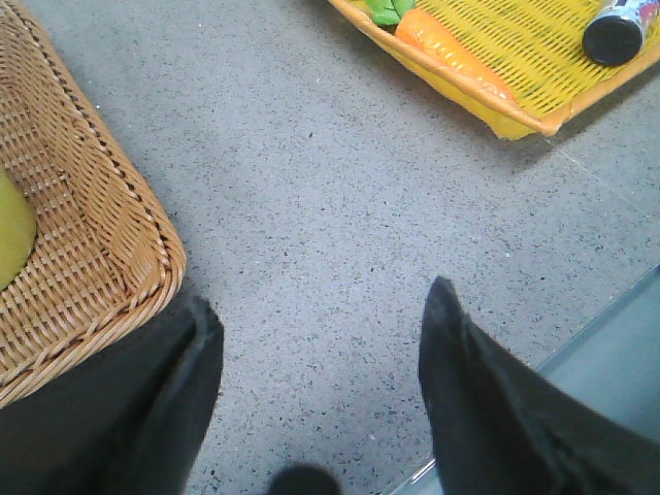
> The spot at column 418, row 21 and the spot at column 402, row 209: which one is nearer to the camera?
spot at column 402, row 209
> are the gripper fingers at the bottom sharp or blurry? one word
Blurry
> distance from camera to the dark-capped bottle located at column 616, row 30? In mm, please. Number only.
425
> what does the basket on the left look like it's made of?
It looks like woven wicker or rattan.
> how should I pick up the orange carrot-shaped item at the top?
Come in from above and close the fingers gently across its narrow side, keeping clear of the rim next to it.
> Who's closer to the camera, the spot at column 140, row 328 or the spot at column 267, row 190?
spot at column 140, row 328
